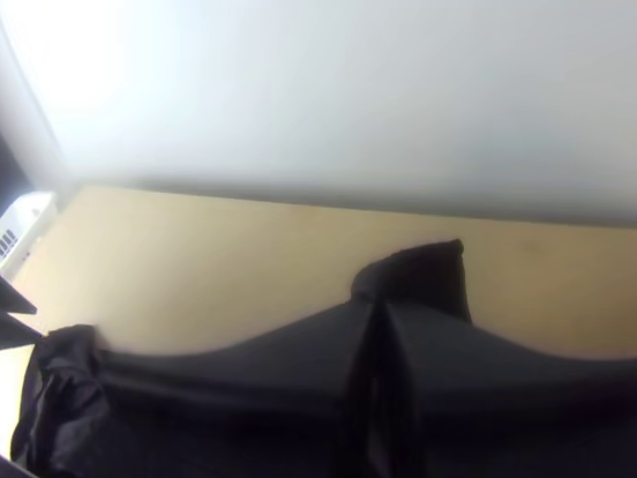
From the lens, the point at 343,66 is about 50 centimeters away.
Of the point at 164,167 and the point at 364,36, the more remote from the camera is the point at 164,167.
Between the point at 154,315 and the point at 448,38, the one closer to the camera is the point at 448,38.
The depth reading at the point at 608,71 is 35 centimeters.
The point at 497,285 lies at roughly 40 centimeters from the camera.
